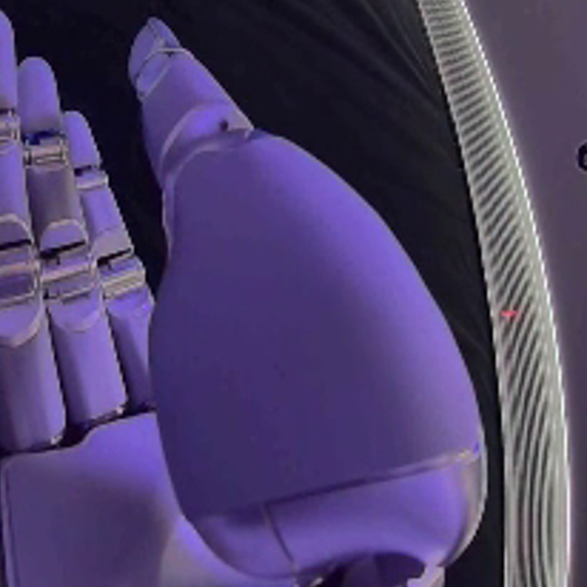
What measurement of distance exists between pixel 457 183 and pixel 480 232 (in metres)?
0.174

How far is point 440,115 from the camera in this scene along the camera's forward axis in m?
1.526

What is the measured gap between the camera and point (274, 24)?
0.989m

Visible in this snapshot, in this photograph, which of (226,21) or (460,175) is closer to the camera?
(226,21)

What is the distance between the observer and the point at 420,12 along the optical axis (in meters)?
1.731

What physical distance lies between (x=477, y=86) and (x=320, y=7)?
0.779m

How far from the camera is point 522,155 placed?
4.437 feet

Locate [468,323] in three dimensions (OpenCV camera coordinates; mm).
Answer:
(607, 101, 1314)

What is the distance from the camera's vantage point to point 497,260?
139.3cm

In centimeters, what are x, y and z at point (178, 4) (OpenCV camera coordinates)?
(-26.0, -55.5, 78.4)

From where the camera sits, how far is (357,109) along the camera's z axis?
1143 mm

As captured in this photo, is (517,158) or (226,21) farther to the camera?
(517,158)

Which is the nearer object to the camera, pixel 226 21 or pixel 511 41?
pixel 226 21

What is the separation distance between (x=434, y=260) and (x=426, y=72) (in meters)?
0.744

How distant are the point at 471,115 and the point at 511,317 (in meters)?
0.676

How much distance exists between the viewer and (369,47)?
4.242 feet

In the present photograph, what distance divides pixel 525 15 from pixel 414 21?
0.532 meters

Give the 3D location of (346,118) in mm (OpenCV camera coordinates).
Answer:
(167, -404, 1099)

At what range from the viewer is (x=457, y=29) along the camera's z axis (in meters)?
1.573

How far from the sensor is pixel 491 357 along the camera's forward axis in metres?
1.380

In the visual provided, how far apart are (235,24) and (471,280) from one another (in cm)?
107.4
